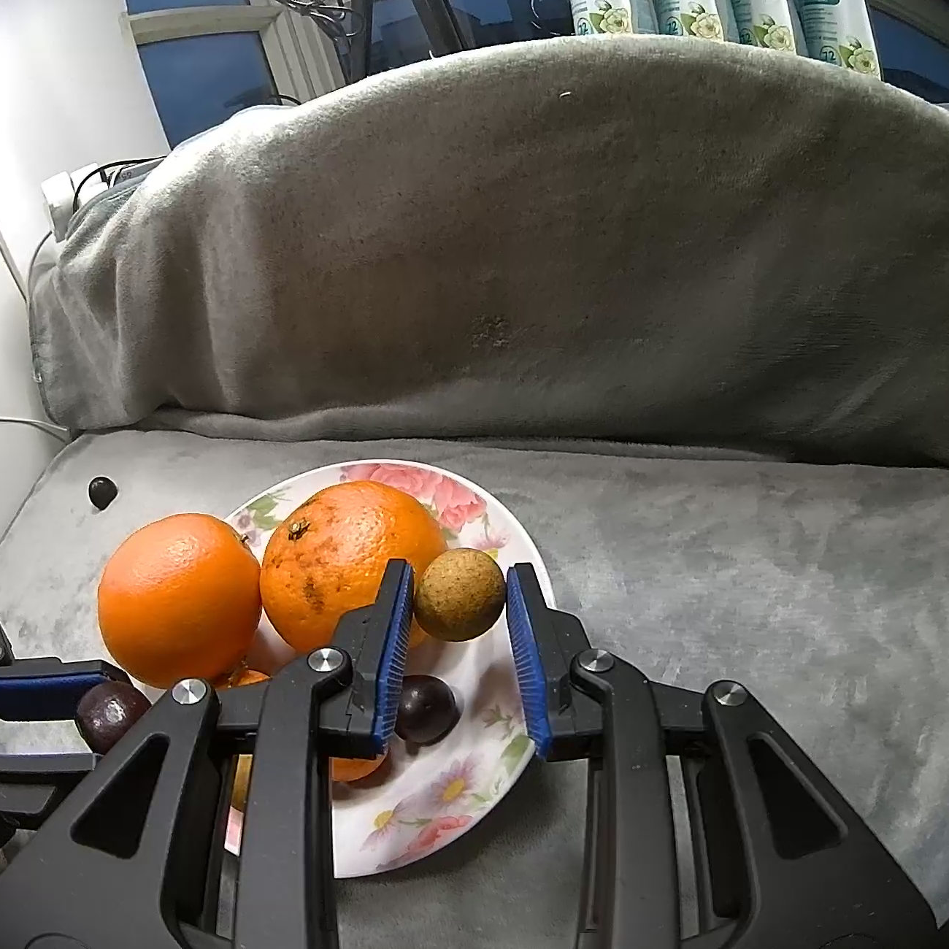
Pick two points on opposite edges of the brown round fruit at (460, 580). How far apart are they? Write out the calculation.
Actual size ≈ 2.7 cm
Opposite edges: (460, 547), (460, 642)
Size in pixels = 642 − 547 = 95 px
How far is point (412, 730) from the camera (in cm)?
13.0
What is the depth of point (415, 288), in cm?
19.8
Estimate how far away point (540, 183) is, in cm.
14.6
